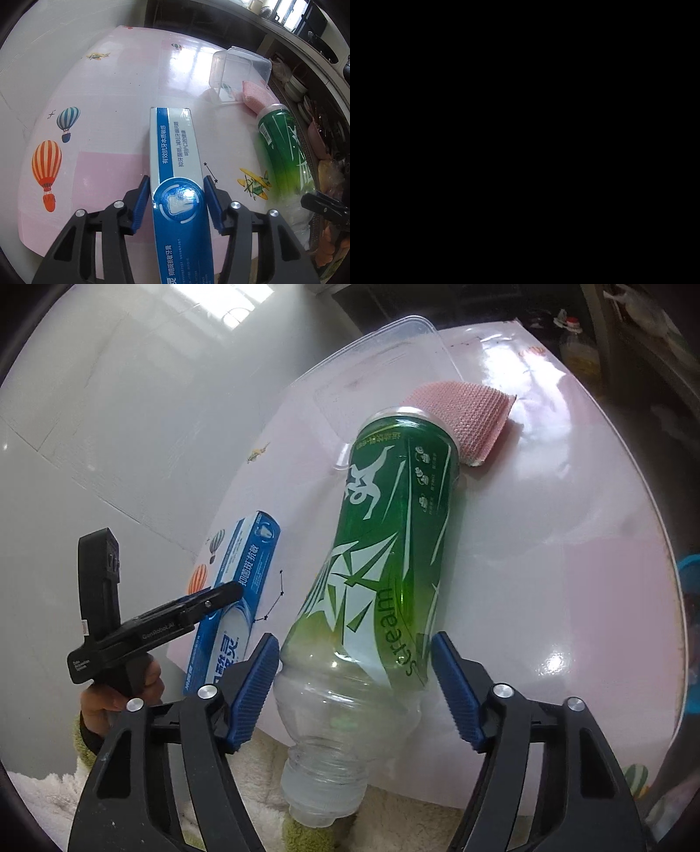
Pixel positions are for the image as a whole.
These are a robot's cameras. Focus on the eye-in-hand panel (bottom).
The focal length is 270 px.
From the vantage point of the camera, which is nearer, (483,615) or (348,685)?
(348,685)

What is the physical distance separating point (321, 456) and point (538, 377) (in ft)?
1.133

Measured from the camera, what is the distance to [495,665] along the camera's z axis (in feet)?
0.482

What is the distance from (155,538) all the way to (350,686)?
18.11 inches

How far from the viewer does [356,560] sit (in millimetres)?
131

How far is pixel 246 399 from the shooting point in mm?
500

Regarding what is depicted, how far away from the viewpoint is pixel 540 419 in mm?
194

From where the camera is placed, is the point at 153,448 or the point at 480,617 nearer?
the point at 480,617

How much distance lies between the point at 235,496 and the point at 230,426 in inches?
6.53

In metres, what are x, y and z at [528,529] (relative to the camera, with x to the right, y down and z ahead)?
(0.129, -0.030, 0.169)

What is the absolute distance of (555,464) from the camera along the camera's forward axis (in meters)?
0.170

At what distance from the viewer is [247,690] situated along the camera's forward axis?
7.9 centimetres

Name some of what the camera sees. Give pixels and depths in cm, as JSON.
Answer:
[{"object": "green-labelled plastic bottle", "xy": [376, 564], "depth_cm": 12.8}]

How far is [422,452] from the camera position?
0.512 feet

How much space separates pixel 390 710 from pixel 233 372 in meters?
0.706

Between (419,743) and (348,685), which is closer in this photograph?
(348,685)

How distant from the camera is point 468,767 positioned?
0.405 ft

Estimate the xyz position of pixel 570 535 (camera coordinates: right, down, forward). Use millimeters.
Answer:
(154, -25, 146)
